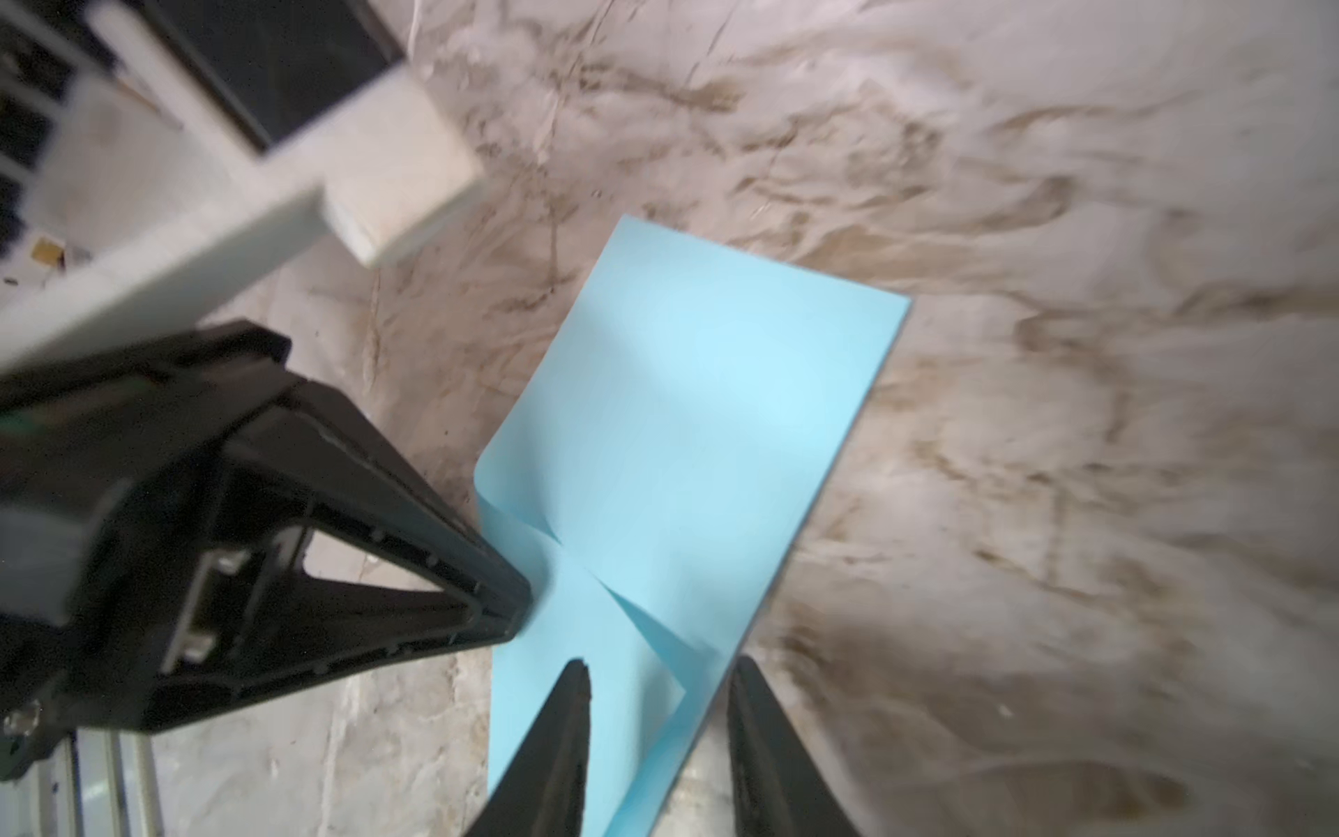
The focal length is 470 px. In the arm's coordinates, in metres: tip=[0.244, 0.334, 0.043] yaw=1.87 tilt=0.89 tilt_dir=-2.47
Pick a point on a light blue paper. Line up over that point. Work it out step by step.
Light blue paper: pixel (657, 457)
Where the gripper would land: (699, 665)
Error right in the image ~ -0.011 m
Error up in the image ~ 0.050 m
Image right, in the arm's axes = (cos(yaw), sin(yaw)) = (cos(1.87), sin(1.87)) = (-0.295, 0.956)
Image up, in the arm's axes = (-sin(yaw), cos(yaw)) = (-0.956, -0.295)
Move = error right * image right + error up * image up = -0.011 * (-0.295, 0.956) + 0.050 * (-0.956, -0.295) = (-0.045, -0.025) m
Target = tip + move = (0.244, 0.334) + (-0.045, -0.025) = (0.199, 0.309) m
Distance to move = sqrt((-0.045)**2 + (-0.025)**2) = 0.051 m
Lined up to begin with (within 0.02 m)? 0.051 >= 0.02, so no
